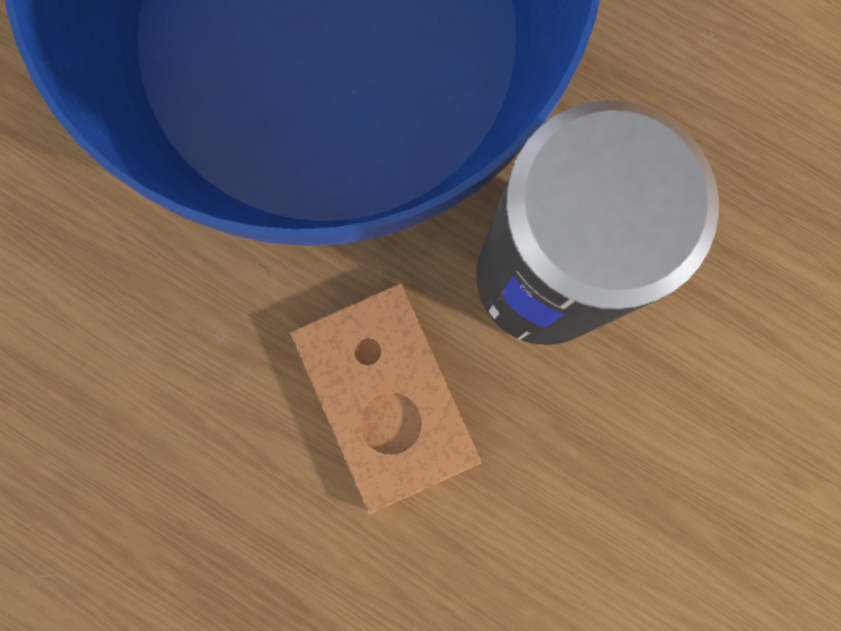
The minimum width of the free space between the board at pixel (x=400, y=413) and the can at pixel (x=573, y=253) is 0.025 meters.
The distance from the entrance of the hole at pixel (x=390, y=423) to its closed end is 0.004 meters.
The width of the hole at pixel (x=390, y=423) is 0.023 meters.
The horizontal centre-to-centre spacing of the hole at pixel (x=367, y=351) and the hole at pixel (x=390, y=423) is 0.028 meters.
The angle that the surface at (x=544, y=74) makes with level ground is 74°.
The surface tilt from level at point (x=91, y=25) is 72°.
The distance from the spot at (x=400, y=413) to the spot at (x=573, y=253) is 0.142 meters.
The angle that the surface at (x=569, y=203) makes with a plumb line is 90°.
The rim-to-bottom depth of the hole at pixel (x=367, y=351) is 0.005 meters.
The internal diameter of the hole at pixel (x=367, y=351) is 0.010 meters.
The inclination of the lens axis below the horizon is 84°.
